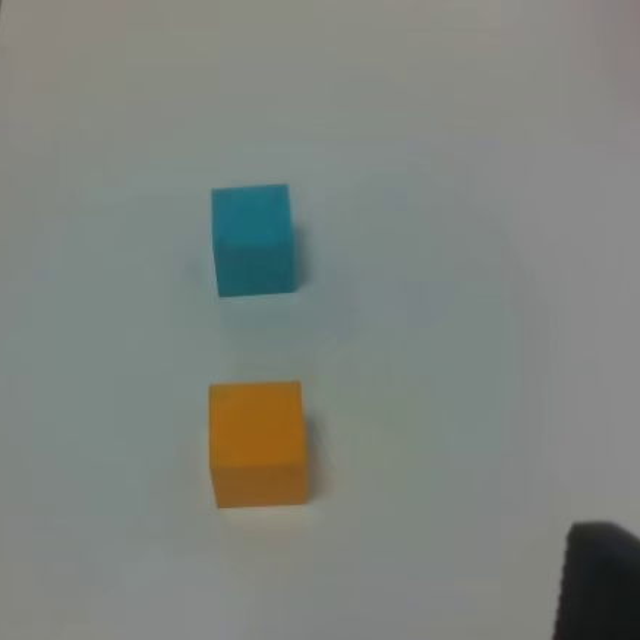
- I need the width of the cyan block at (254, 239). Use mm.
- 41 millimetres
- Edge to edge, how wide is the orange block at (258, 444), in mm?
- 40 millimetres
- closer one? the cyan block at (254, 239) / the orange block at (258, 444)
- the orange block
